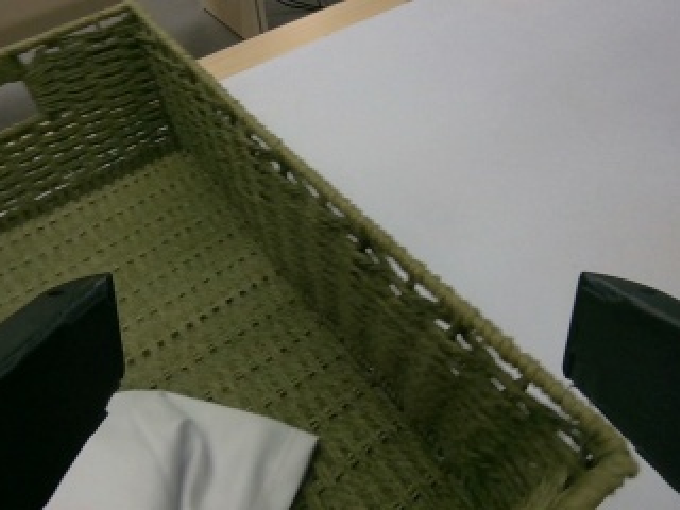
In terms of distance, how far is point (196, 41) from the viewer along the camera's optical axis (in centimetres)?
198.2

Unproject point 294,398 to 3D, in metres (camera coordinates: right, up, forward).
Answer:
(-0.025, -0.077, 0.247)

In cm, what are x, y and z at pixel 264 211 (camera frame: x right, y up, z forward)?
(-4.5, 2.6, 26.9)

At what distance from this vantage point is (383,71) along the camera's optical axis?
1.519 feet

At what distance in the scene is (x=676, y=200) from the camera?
0.34 m

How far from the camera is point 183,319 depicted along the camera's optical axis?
0.922 feet

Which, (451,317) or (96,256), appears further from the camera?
(96,256)

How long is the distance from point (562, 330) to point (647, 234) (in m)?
0.10

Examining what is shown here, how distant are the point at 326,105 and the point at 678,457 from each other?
0.41 m

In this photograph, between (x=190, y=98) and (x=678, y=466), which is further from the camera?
(x=190, y=98)

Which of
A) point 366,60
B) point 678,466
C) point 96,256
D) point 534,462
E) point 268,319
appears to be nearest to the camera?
point 678,466

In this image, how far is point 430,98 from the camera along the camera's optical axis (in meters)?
0.43

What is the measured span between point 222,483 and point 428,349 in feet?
0.38

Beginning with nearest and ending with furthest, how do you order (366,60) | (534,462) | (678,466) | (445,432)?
(678,466)
(534,462)
(445,432)
(366,60)

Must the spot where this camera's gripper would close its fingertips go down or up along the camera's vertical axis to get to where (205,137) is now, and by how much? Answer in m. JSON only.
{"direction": "up", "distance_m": 0.087}

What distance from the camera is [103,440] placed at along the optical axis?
20.9 centimetres

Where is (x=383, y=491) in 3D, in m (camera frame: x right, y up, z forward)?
(0.020, -0.112, 0.218)

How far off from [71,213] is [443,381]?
30.9cm

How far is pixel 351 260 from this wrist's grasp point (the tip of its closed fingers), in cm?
8.6

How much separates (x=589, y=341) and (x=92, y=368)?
3.55 inches

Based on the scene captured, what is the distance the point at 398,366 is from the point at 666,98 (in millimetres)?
363

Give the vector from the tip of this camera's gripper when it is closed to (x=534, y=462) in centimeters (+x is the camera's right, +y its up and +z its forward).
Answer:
(6.4, -6.2, 4.6)

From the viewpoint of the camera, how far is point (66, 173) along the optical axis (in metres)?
0.36

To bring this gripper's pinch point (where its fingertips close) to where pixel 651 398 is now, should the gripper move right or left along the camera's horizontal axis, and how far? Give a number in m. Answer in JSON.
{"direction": "right", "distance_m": 0.048}

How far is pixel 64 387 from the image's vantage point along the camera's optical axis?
0.07 meters

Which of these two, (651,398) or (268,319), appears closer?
(651,398)

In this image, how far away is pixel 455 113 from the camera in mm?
414
